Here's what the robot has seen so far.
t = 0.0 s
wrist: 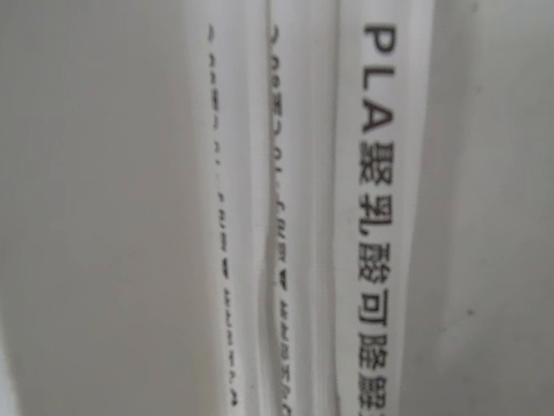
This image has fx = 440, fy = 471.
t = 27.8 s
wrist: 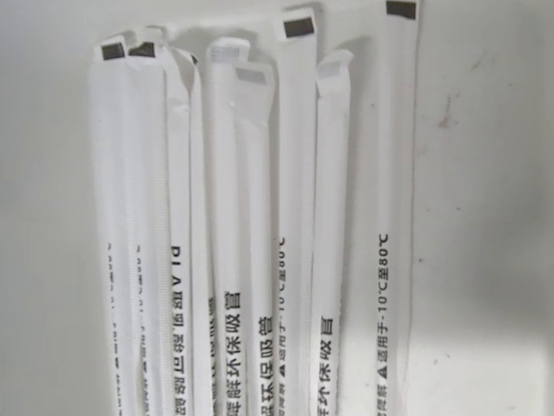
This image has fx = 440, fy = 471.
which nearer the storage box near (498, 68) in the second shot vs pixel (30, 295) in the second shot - The storage box near (498, 68) in the second shot.
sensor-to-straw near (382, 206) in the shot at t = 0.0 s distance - 79 mm.
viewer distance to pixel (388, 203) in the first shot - 78 mm.
